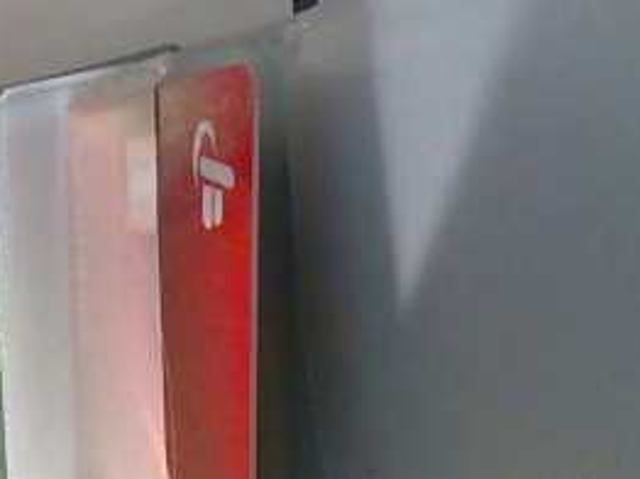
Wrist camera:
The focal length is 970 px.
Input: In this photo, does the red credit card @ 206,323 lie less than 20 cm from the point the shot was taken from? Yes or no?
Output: Yes
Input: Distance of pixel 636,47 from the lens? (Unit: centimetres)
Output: 9.0 cm, roughly.
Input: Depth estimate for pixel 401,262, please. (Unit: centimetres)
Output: It's about 10.5 cm away.
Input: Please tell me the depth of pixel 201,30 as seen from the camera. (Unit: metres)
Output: It's 0.128 m away.
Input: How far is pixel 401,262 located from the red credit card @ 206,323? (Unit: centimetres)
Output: My estimate is 2.2 cm.
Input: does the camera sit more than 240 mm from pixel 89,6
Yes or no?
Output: No
